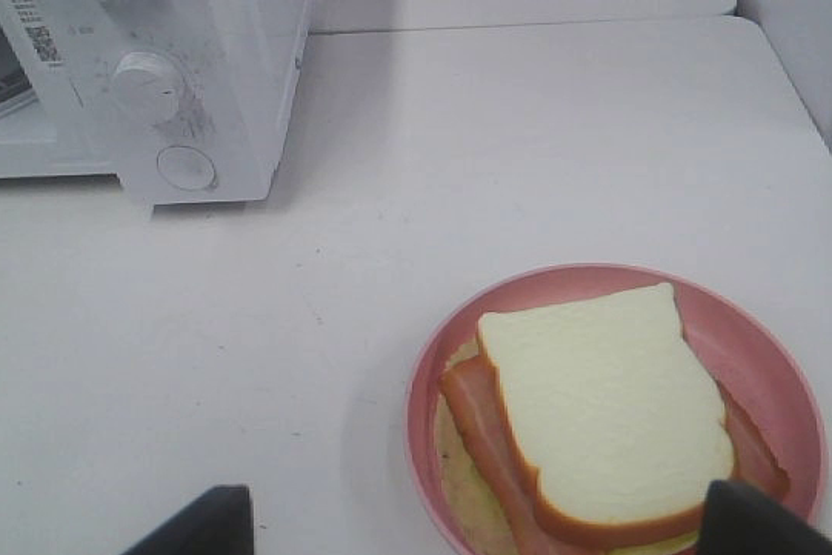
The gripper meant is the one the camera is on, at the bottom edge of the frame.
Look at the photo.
Tool tip moves 5 in along its heading. Still short of the sandwich at x=597, y=415 afterwards?
a. Yes b. No
a
Determine the left-right offset of the sandwich at x=597, y=415 from the fingertips.
a. left 2.4 in b. right 2.4 in
b
